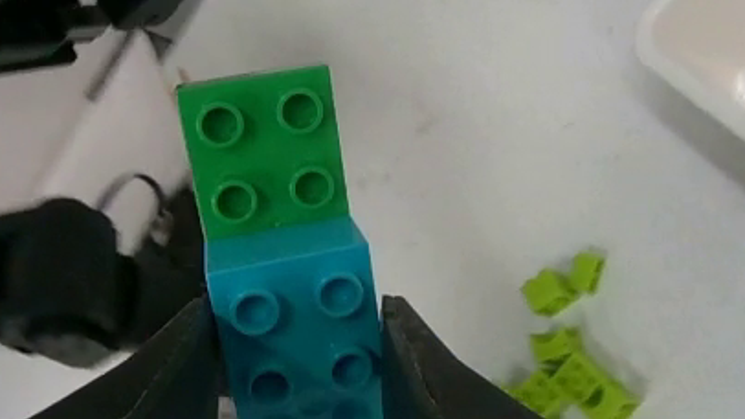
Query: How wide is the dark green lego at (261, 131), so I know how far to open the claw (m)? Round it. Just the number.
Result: 0.03
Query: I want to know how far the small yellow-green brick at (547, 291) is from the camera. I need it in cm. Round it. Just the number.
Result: 30
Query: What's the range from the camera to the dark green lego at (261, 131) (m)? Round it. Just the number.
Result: 0.15
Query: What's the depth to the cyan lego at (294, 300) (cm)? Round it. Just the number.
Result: 14
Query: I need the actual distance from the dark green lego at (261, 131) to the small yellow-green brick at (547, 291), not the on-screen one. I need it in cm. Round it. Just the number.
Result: 19
